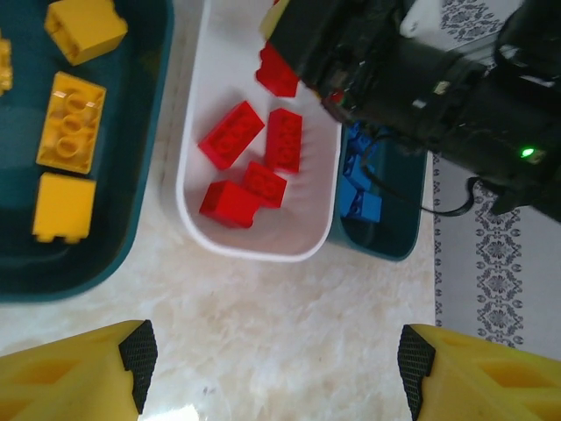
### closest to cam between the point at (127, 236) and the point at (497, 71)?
The point at (497, 71)

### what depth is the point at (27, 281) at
About 21 centimetres

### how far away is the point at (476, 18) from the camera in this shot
About 55 centimetres

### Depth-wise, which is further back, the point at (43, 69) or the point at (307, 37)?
The point at (43, 69)

